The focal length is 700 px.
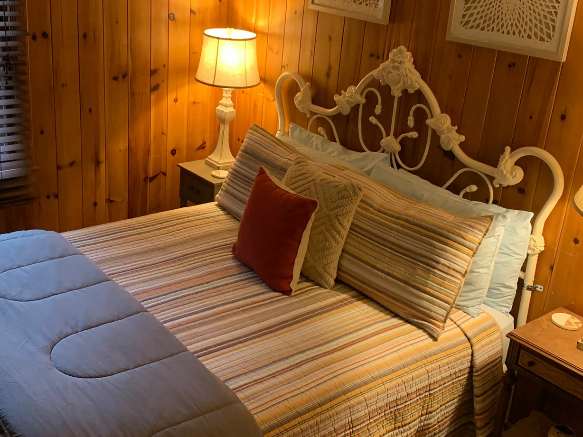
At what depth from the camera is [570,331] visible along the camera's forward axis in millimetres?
2464

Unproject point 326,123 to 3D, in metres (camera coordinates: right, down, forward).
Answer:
(0.17, -0.46, 3.41)

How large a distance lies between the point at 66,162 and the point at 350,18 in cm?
162

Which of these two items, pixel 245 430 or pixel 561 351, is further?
pixel 561 351

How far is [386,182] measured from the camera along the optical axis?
2.95 m

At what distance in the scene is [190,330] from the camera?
2316 mm

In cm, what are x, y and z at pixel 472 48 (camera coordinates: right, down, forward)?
(70, -66, 274)

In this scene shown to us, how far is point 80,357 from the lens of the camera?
204 cm

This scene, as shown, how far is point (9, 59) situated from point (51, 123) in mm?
386

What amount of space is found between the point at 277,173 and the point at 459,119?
0.79 m

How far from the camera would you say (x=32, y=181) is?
138 inches

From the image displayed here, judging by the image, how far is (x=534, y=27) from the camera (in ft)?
8.25

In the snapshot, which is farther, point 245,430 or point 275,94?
point 275,94

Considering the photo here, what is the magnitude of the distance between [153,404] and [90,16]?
227cm

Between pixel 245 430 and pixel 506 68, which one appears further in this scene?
pixel 506 68

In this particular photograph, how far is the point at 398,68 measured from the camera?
2.95 meters

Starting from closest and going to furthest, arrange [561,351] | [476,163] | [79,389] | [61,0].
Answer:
[79,389] → [561,351] → [476,163] → [61,0]

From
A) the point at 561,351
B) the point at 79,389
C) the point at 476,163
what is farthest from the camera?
the point at 476,163

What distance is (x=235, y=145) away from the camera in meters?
4.12

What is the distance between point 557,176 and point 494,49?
0.54 m

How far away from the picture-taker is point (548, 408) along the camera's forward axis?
2.73 m

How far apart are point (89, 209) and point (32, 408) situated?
6.92ft

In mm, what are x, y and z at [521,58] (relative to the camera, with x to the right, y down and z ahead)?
(840, -587, 2595)
